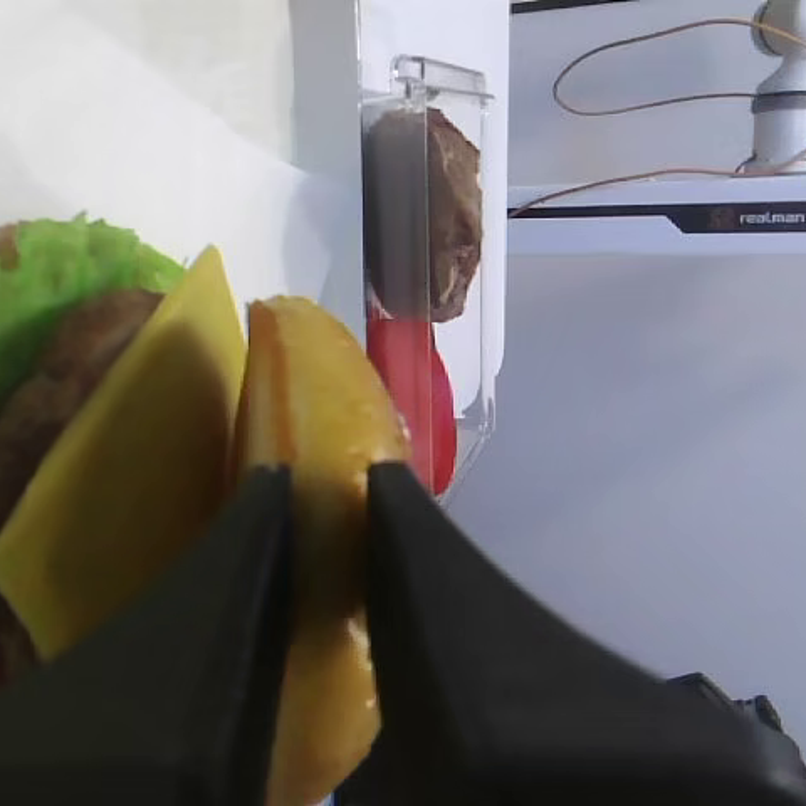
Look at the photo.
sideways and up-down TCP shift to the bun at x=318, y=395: 0.1 cm to the left, 2.0 cm up
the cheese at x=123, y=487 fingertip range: 3.7 cm
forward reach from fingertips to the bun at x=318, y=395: 1.3 cm
